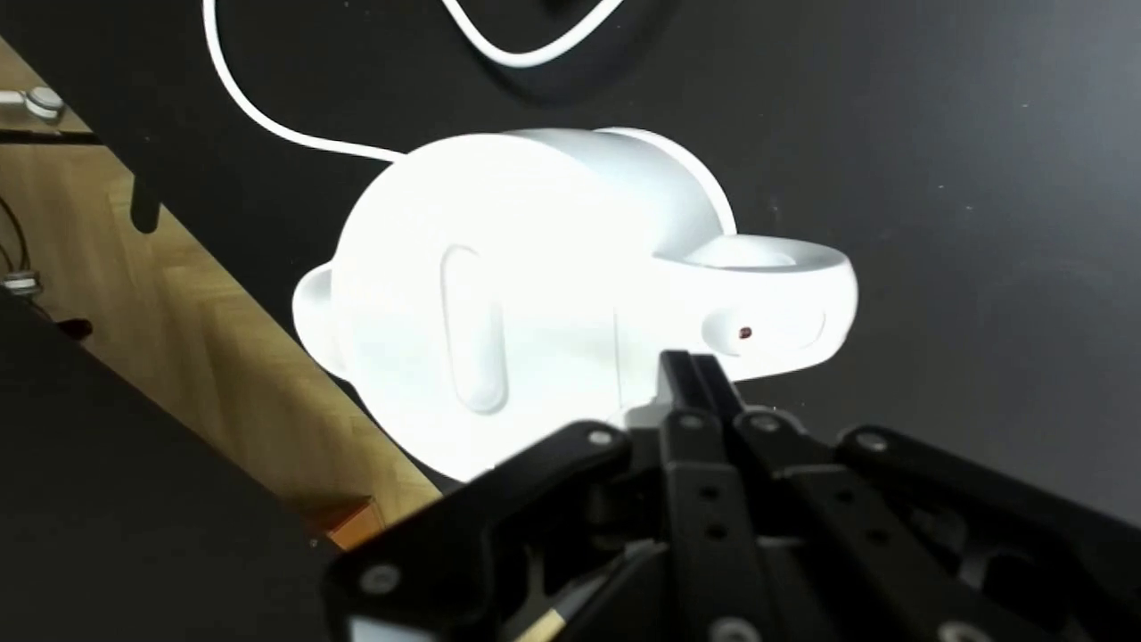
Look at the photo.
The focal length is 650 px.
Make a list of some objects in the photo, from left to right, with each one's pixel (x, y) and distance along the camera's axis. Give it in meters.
white plug: [43, 102], 1.432 m
white electric kettle: [484, 296], 0.213 m

